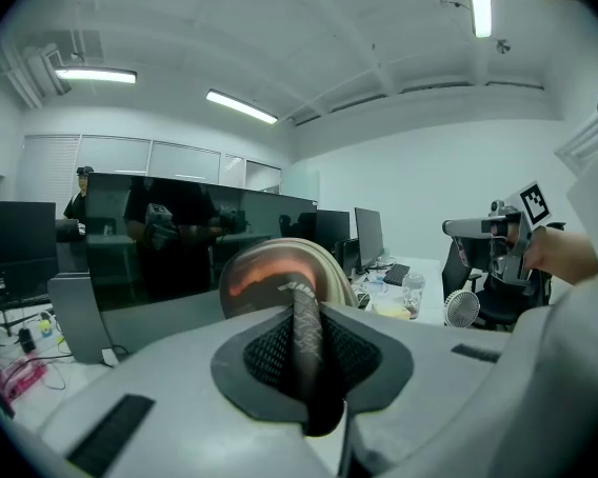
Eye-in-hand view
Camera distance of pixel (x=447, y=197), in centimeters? 158.1 cm
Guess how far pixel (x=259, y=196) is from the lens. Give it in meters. 0.400 m
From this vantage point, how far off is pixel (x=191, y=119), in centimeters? 194.1 cm
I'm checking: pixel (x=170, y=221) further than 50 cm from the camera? no
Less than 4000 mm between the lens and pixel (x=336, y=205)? yes
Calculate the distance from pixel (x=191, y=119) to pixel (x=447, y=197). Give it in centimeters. 407.7 cm
